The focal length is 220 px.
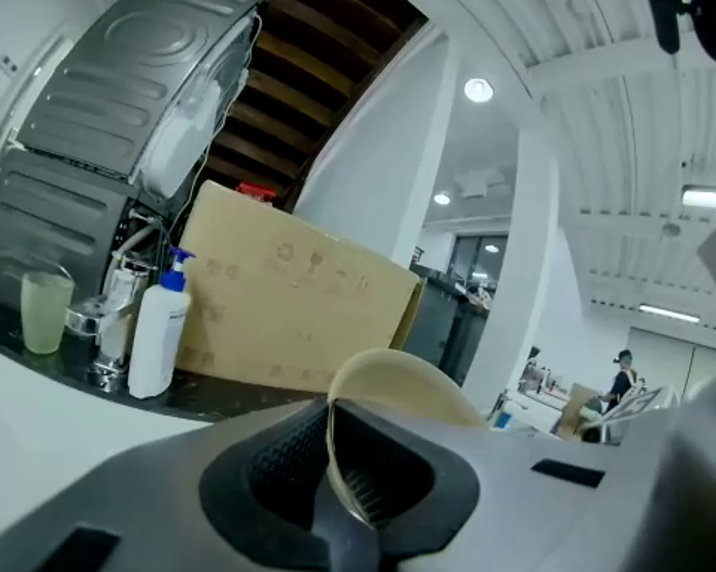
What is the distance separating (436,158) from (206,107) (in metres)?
0.905

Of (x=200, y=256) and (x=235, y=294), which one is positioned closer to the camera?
(x=200, y=256)

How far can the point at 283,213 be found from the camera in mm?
369

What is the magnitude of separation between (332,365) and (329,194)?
4.415ft

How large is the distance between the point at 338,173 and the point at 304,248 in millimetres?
1377

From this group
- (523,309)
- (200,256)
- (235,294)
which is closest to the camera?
(200,256)

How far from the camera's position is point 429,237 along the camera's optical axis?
18.703ft

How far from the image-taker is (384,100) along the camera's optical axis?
4.340ft

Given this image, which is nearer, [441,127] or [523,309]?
[441,127]

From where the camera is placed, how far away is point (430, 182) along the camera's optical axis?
860 millimetres

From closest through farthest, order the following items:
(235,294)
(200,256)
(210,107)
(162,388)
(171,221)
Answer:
(162,388) → (200,256) → (235,294) → (210,107) → (171,221)

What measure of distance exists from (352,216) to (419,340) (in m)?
0.707

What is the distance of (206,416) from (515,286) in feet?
4.884

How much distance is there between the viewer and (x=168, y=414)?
20.6 cm

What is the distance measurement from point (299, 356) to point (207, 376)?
0.614ft

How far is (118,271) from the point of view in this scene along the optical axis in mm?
196

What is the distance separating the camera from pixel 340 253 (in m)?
0.442

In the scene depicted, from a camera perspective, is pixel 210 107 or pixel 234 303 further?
pixel 210 107

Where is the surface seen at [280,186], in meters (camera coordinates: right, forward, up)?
(-0.756, 2.070, 1.005)

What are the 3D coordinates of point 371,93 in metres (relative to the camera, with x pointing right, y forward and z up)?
(0.162, 1.621, 1.664)

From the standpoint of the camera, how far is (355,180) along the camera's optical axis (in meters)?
1.266

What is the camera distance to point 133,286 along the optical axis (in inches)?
8.08

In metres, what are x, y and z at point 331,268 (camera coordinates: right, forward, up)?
(-0.052, 0.439, 0.034)
